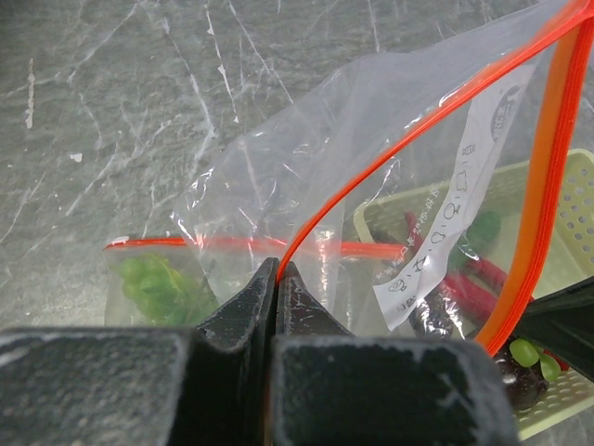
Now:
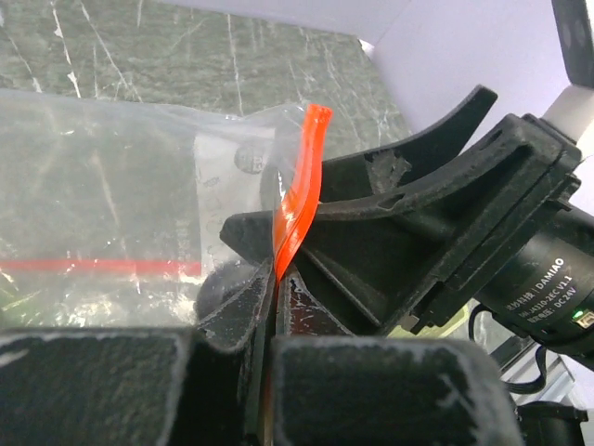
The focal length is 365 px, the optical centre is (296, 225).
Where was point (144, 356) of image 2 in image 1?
on the gripper
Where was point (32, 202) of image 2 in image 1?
[189, 185]
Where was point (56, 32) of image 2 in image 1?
[208, 31]
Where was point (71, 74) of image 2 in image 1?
[220, 67]
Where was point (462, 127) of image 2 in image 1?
out of view
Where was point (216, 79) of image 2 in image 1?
[356, 53]
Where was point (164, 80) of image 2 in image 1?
[303, 61]
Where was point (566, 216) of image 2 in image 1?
out of view
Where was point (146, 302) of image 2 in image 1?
hidden
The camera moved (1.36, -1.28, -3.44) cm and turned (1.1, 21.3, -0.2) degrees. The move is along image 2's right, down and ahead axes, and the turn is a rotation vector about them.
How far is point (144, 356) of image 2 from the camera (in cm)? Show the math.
Same point in image 1: it moves with the camera, so can't triangulate
Estimated depth ≈ 3.2 cm
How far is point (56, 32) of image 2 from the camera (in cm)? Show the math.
Same point in image 1: (208, 31)
Lens distortion: small
Corrected for the turn = (208, 31) rotated by (-1.1, -21.3, 0.2) degrees = (45, 5)
Parallax in y = 5 − 32 = -27 px
Pixels from centre = 5 − 225 = -220 px
Depth = (focal length × move down − pixels from centre × move ahead) / parallax = (365 × (-1.28) − (-220) × (-3.44)) / (-27) = (-467.2 − 756.8) / (-27) = -1224 / (-27) = 45.3 cm
